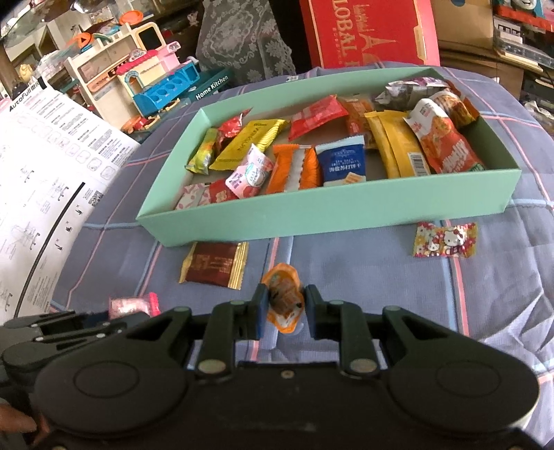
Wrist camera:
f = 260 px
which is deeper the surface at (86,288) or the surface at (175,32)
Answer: The surface at (175,32).
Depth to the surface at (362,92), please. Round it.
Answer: 13 inches.
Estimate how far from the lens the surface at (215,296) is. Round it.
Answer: 9 inches.
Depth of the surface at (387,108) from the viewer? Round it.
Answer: 12 inches.
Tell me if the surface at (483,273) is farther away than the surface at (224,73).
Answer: Nope.
